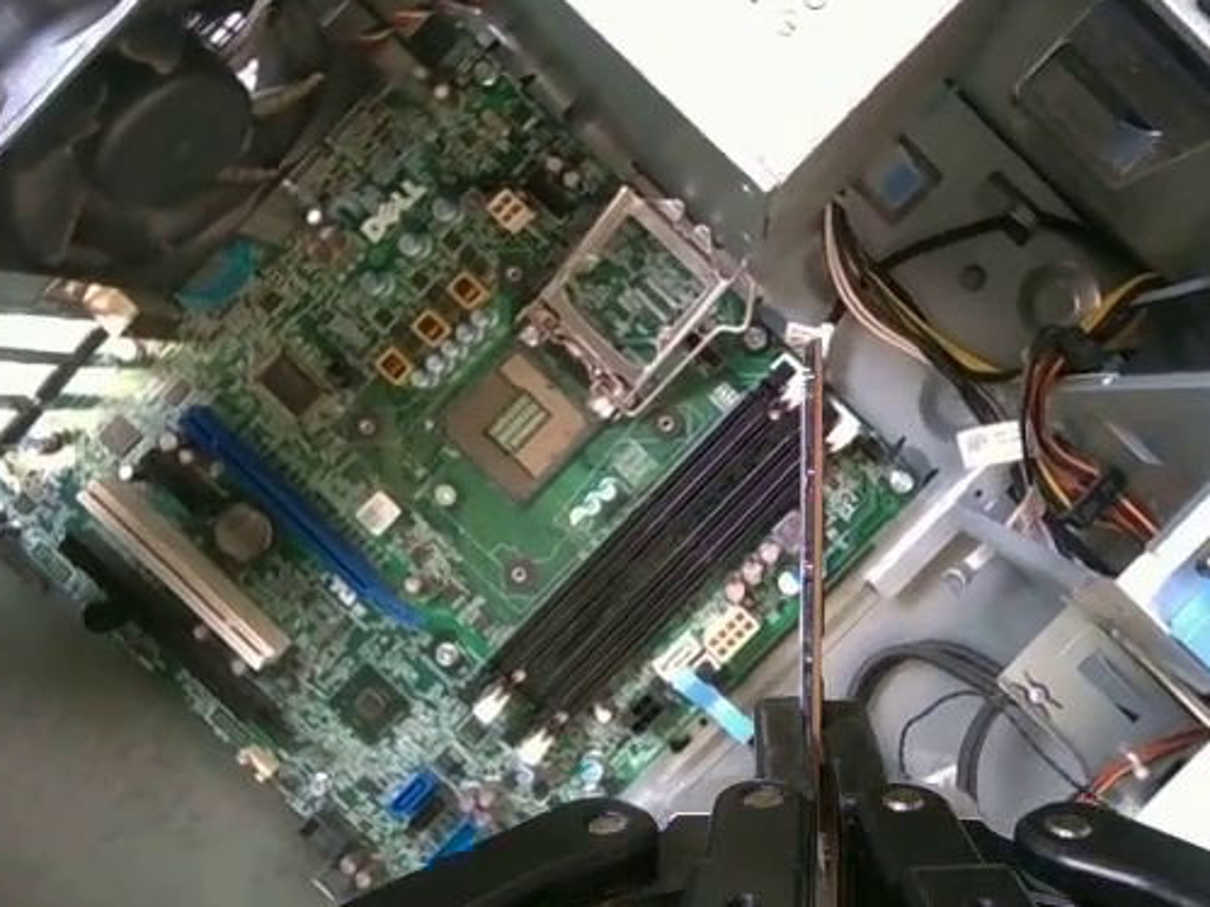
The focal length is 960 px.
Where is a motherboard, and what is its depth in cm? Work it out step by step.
Pixel: (435, 503)
Edges: (227, 741), (717, 247)
Apparent span = sqrt((717 - 227)^2 + (741 - 247)^2) = 696 px
True span: about 24.9 cm
Depth = focal length * true span / apparent span = 960 * 24.9 / 696 = 34.3 cm
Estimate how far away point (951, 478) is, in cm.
34.8
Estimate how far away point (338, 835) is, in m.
0.336
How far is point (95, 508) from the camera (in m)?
0.324
